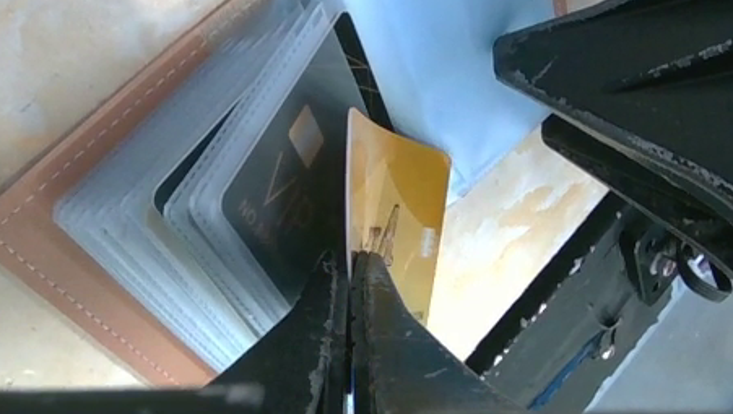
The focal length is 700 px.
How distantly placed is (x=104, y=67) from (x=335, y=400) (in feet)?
0.282

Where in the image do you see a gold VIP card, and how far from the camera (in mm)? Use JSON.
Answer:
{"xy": [402, 200], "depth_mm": 170}

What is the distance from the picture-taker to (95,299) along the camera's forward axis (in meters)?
0.148

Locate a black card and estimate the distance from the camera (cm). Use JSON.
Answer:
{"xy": [277, 192], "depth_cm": 14.0}

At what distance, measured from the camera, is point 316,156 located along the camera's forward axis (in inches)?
5.81

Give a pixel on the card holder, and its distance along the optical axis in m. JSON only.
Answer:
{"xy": [77, 255], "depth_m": 0.140}

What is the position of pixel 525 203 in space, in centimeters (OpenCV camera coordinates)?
(5.9, -0.1, 26.2)

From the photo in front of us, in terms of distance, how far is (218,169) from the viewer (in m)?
0.127

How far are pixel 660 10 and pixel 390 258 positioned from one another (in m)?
0.089

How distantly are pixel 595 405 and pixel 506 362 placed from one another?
124 mm

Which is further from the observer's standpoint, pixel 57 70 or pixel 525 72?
pixel 525 72

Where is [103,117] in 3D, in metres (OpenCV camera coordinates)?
(-0.051, -0.017, 0.134)

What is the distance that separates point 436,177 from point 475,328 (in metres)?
0.113

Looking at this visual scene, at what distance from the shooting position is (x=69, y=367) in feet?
0.519

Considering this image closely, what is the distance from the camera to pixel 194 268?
138 mm

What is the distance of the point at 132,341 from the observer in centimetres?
16.1

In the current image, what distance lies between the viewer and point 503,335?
0.983 ft

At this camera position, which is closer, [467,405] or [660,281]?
[467,405]

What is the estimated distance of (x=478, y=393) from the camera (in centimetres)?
8.0

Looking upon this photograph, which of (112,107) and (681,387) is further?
(681,387)
